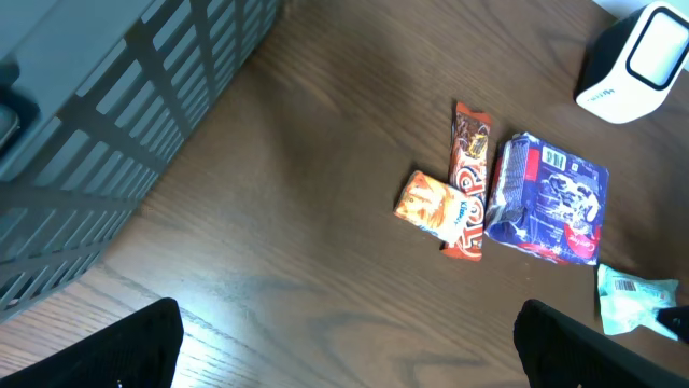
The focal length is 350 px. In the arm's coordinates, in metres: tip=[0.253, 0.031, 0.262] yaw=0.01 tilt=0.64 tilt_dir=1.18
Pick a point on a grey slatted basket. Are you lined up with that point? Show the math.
Grey slatted basket: pixel (87, 165)
Going straight down, the gripper lands at: (271, 261)
Gap right in the picture ≈ -0.105 m
Gap up in the picture ≈ 0.058 m
Picture right, in the arm's axes = (cos(yaw), sin(yaw)) = (cos(0.01), sin(0.01)) = (1.000, 0.010)
Picture up, in the arm's axes = (-sin(yaw), cos(yaw)) = (-0.010, 1.000)
Move = gap right · picture right + gap up · picture up = -0.105 · (1.000, 0.010) + 0.058 · (-0.010, 1.000) = (-0.106, 0.057) m
Target = tip + move = (0.253, 0.031) + (-0.106, 0.057) = (0.147, 0.088) m
Length of the move = √((-0.106)² + 0.057²) = 0.120 m
Lined up (within 0.02 m)? 0.120 ≥ 0.02, so no
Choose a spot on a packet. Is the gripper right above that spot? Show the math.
Packet: pixel (472, 122)
Going straight down, the gripper lands at: (271, 261)
Gap right in the picture ≈ 0.223 m
Gap up in the picture ≈ 0.160 m
Picture right, in the arm's axes = (cos(yaw), sin(yaw)) = (cos(0.01), sin(0.01)) = (1.000, 0.010)
Picture up, in the arm's axes = (-sin(yaw), cos(yaw)) = (-0.010, 1.000)
Move = gap right · picture right + gap up · picture up = 0.223 · (1.000, 0.010) + 0.160 · (-0.010, 1.000) = (0.221, 0.162) m
Target = tip + move = (0.253, 0.031) + (0.221, 0.162) = (0.474, 0.193) m
Length of the move = √(0.221² + 0.162²) = 0.274 m
Lined up (within 0.02 m)? 0.274 ≥ 0.02, so no
